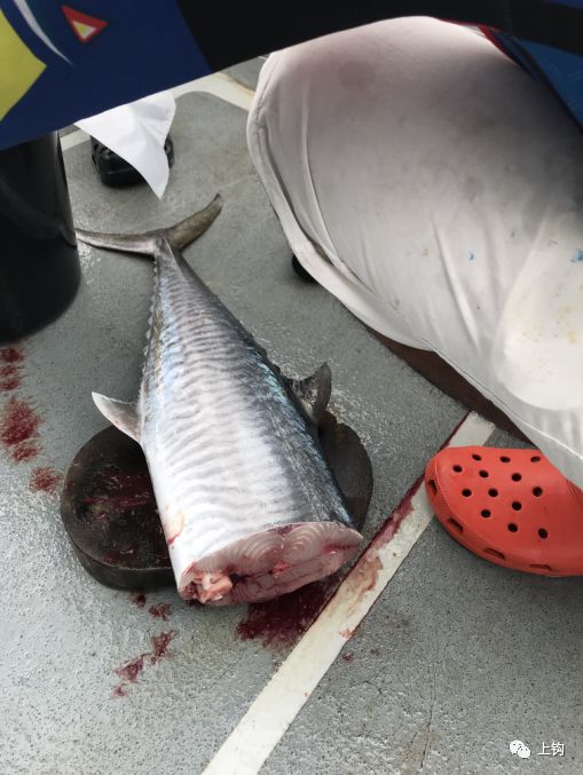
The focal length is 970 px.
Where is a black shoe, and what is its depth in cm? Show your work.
Location: (119, 165)
Endpoints: (95, 166), (173, 160)
Size in pixels = √((173 - 95)² + (166 - 160)²) = 78 px
Actual size ≈ 11.3 cm
Distance from the camera = focal length × actual size / size in pixels = 970 × 11.3 / 78 = 140.5 cm
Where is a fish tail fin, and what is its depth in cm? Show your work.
Location: (154, 237)
Endpoints: (83, 242), (220, 211)
Size in pixels = √((220 - 83)² + (242 - 211)²) = 140 px
Actual size ≈ 19.4 cm
Distance from the camera = focal length × actual size / size in pixels = 970 × 19.4 / 140 = 134.4 cm
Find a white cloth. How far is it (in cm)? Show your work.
Location: (138, 135)
Endpoints: (117, 108), (168, 175)
Size in pixels = √((168 - 117)² + (175 - 108)²) = 84 px
Actual size ≈ 11.7 cm
Distance from the camera = focal length × actual size / size in pixels = 970 × 11.7 / 84 = 135.1 cm
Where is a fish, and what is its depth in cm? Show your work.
Location: (228, 439)
Endpoints: (152, 232), (283, 593)
Size in pixels = √((283 - 152)² + (593 - 232)²) = 384 px
Actual size ≈ 39.7 cm
Distance from the camera = focal length × actual size / size in pixels = 970 × 39.7 / 384 = 100.3 cm
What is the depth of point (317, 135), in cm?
94.6
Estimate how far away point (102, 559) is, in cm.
100.3
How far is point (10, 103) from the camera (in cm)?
87.5
